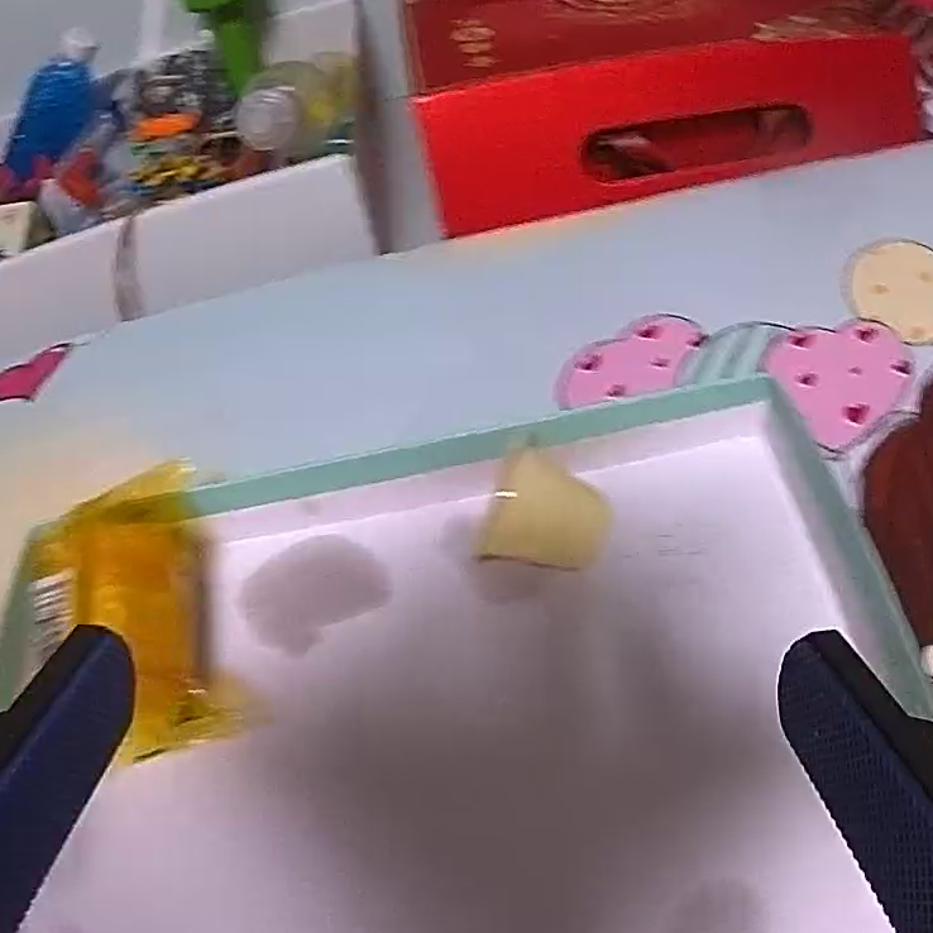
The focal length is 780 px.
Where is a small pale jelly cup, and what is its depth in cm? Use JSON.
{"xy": [545, 518], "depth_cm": 24.0}
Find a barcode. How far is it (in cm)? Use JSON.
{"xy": [51, 608], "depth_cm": 22.7}
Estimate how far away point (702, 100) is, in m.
0.43
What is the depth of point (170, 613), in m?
0.24
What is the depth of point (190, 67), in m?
0.59
